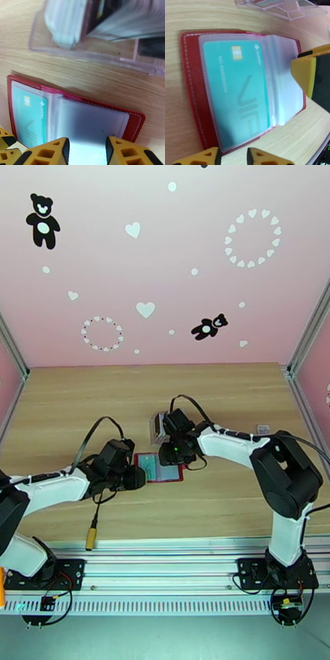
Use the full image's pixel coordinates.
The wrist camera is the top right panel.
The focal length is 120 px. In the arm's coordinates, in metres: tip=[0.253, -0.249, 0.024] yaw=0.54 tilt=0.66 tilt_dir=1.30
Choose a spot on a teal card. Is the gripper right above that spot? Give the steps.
Teal card: pixel (237, 88)
Where the gripper would land: (229, 147)
Offset right in the image ≈ 0.006 m
Offset up in the image ≈ 0.051 m
Image right, in the arm's axes = (cos(yaw), sin(yaw)) = (cos(0.54), sin(0.54)) = (0.858, 0.514)
Image up, in the arm's axes = (-sin(yaw), cos(yaw)) = (-0.514, 0.858)
Move = offset right · image right + offset up · image up = 0.006 · (0.858, 0.514) + 0.051 · (-0.514, 0.858) = (-0.021, 0.047) m
New position = tip + move = (0.253, -0.249) + (-0.021, 0.047) = (0.232, -0.202) m
Length of the move = √((-0.021)² + 0.047²) = 0.051 m
Lined up (within 0.02 m)? 0.051 ≥ 0.02, so no
